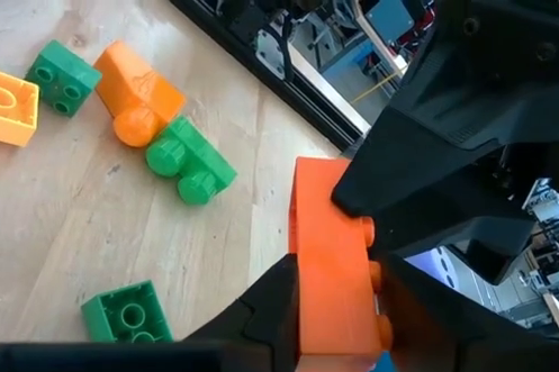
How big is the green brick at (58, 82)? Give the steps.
Actual span ≈ 3.5 cm
Opposite edges: (44, 101), (78, 56)
Apparent span = √((78 - 44)² + (101 - 56)²) = 56 px
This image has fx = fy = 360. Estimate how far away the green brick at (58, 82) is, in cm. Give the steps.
Depth = focal length × actual span / apparent span = 360 × 3.5 / 56 = 22.5 cm
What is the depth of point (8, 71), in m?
0.22
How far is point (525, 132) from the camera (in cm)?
10.5
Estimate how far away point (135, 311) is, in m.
0.20
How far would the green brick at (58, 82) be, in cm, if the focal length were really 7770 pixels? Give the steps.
Depth = focal length × actual span / apparent span = 7770 × 3.5 / 56 = 485.6 cm
